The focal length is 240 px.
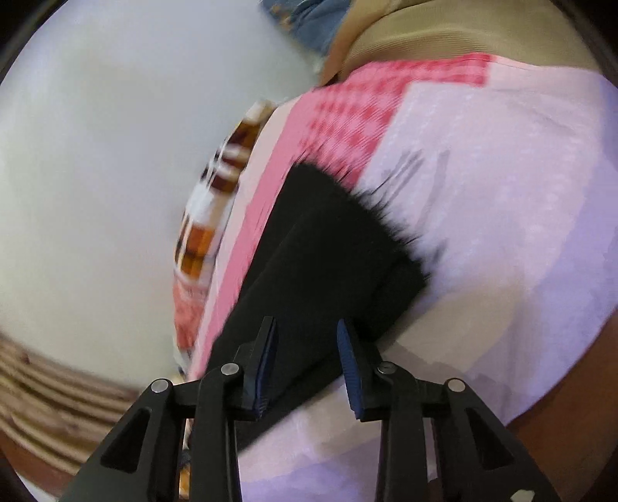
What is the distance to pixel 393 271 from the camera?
0.376ft

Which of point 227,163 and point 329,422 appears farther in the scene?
point 227,163

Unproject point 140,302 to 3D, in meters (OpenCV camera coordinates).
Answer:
(-0.714, 0.179, 0.816)

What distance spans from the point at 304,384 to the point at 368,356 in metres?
0.077

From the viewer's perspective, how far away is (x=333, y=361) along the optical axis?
0.134m

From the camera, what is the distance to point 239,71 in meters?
0.527

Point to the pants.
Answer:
(320, 254)

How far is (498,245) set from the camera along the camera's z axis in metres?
0.075

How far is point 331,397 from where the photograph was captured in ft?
0.440

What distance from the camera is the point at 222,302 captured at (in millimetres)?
470

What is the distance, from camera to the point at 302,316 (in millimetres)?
146

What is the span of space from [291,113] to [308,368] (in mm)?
389

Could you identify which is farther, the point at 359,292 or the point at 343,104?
the point at 343,104

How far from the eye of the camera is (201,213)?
61.0 cm

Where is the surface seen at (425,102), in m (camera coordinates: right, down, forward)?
(0.075, -0.102, 0.113)

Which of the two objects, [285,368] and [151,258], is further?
[151,258]

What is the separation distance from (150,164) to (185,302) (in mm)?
477

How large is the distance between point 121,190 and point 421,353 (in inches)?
34.62
